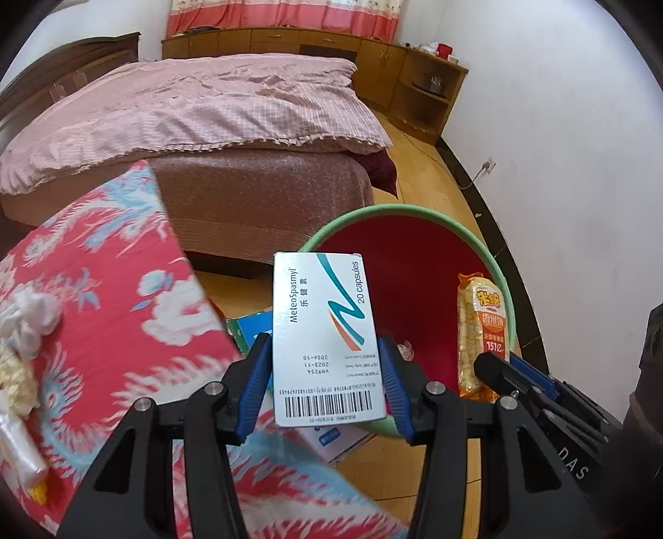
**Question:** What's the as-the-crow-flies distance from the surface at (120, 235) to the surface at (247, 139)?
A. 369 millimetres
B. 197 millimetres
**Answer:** A.

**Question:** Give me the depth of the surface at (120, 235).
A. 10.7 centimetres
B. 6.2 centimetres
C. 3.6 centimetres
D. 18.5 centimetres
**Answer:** D.

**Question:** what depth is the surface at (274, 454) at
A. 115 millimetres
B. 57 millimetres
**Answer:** A.

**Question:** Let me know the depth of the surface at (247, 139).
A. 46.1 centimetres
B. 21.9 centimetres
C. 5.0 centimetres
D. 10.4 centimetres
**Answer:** A.

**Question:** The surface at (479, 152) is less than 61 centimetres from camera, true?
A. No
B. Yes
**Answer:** A.

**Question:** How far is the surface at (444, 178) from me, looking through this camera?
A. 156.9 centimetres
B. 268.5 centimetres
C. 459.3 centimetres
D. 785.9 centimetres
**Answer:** A.

